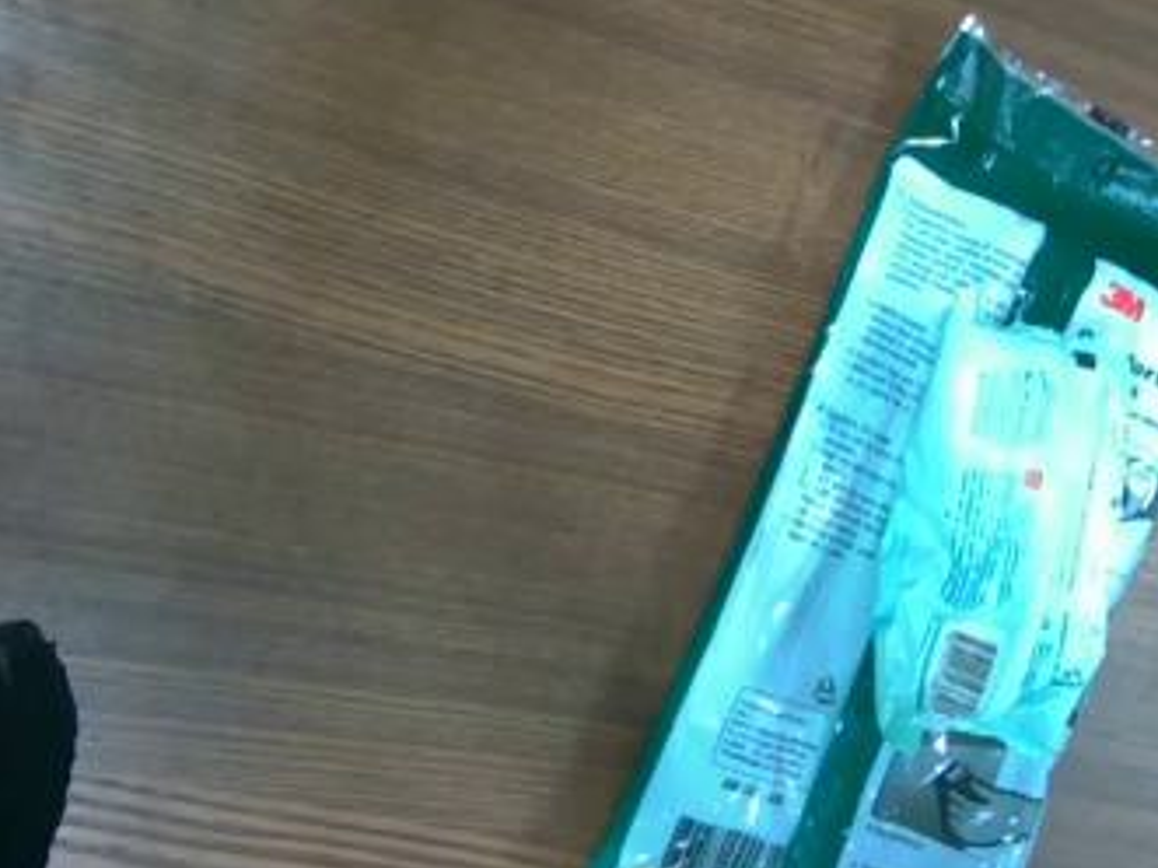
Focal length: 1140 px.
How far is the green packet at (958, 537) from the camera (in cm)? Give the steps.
True span: about 10.7 cm
Edge pixels: (769, 458), (1111, 601)
Span in pixels = sqrt((1111 - 769)^2 + (601 - 458)^2) = 371 px
Distance = focal length * true span / span in pixels = 1140 * 10.7 / 371 = 32.9 cm
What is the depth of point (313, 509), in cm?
29.5
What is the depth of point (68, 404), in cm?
27.9
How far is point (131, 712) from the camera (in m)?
0.283
